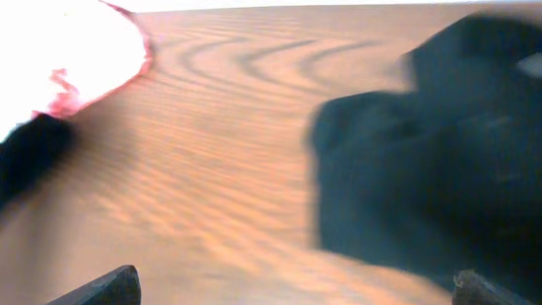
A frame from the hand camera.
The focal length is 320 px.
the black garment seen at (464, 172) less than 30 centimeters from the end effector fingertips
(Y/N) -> Y
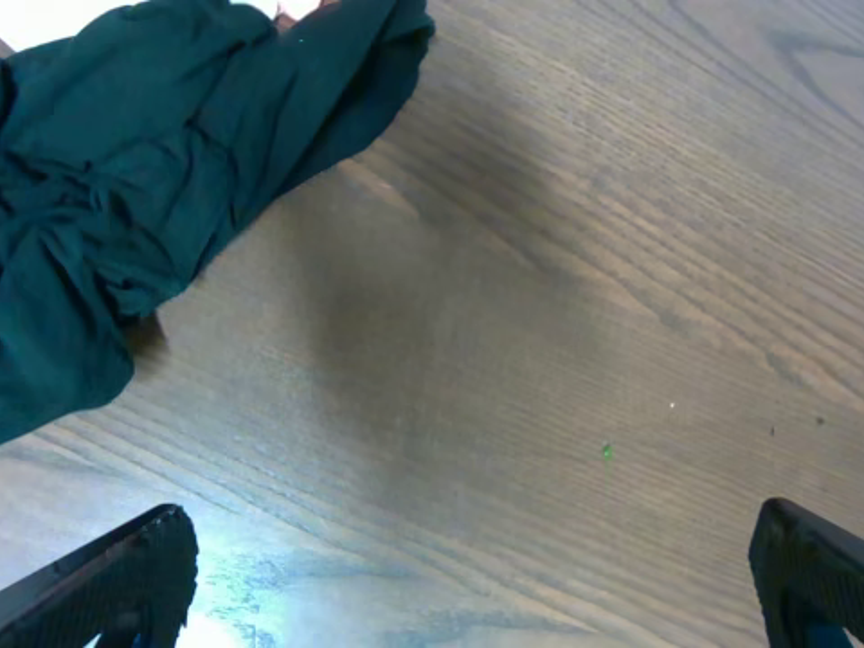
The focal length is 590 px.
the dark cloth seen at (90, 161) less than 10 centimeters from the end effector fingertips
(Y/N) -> N
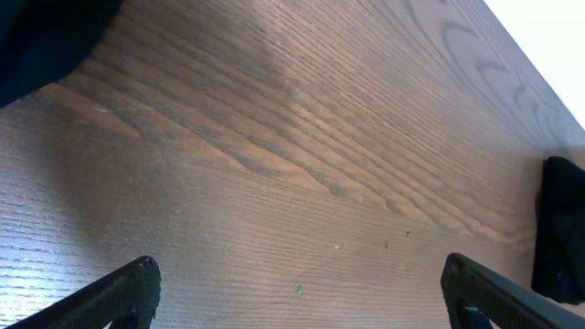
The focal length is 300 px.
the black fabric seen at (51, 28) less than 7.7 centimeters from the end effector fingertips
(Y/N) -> N
